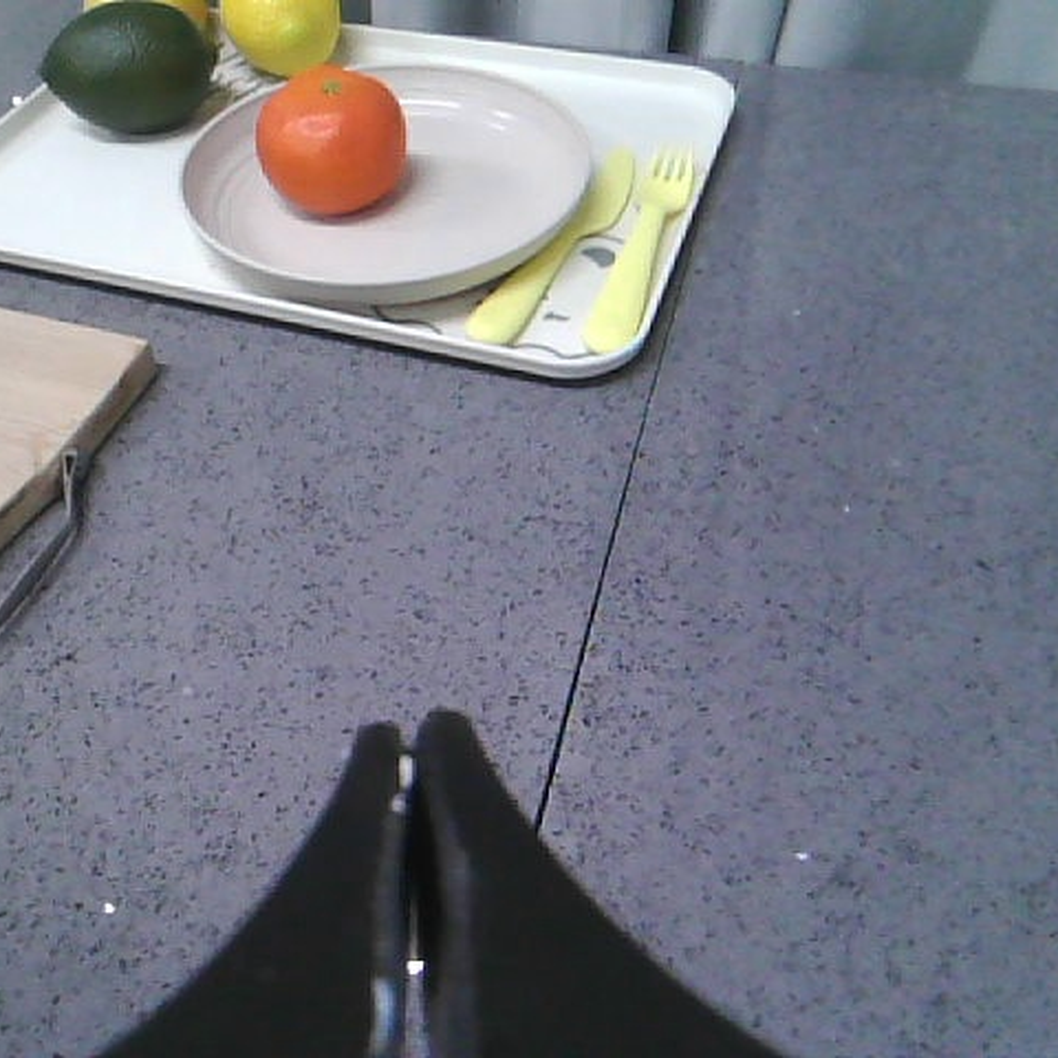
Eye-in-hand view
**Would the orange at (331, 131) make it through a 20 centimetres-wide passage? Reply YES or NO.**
YES

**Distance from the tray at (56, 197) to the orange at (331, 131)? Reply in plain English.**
The Euclidean distance from the orange at (331, 131) to the tray at (56, 197) measures 16.3 centimetres.

